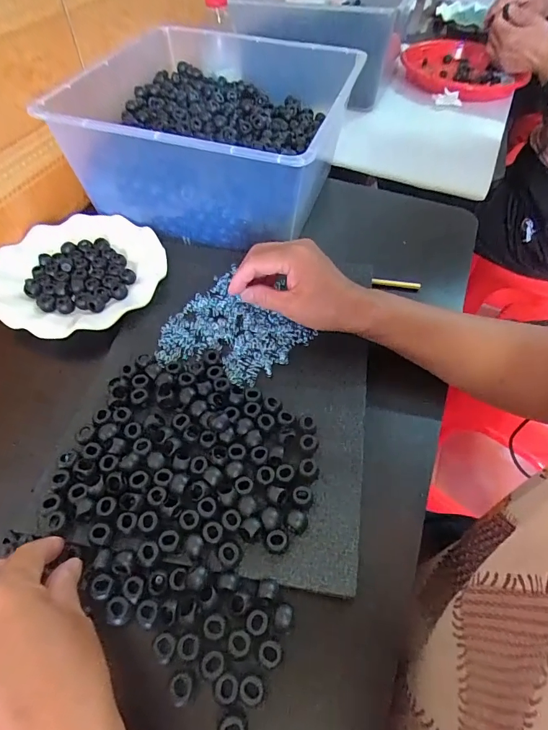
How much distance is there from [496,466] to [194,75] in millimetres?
1171

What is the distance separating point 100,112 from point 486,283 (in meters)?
0.916

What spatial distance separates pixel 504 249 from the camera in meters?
0.888

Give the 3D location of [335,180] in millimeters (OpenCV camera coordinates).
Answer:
(92, -275, 612)

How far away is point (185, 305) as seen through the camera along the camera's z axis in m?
0.434

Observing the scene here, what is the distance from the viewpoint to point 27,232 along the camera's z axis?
19.28 inches

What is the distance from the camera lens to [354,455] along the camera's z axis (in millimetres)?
339

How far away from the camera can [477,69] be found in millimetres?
863

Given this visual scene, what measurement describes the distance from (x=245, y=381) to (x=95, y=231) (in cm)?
28.8

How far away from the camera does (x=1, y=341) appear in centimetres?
42.8

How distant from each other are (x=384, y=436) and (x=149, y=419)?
0.207m

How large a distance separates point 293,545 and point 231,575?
0.158 ft

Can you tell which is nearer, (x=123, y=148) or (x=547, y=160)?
(x=123, y=148)

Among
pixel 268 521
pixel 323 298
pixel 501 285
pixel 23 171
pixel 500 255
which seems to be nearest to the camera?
pixel 268 521

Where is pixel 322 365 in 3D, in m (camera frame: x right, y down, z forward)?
(0.047, 0.000, 0.398)

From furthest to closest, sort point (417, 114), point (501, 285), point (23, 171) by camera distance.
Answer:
point (501, 285) → point (417, 114) → point (23, 171)

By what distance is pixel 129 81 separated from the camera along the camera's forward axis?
0.548 metres

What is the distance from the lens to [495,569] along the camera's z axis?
0.842 feet

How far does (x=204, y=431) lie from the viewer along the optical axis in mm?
339

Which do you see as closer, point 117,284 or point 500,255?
point 117,284

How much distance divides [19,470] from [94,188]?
1.089 ft

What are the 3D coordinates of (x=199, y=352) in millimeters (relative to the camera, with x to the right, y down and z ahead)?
(-71, -12, 394)

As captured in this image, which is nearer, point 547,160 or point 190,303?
point 190,303
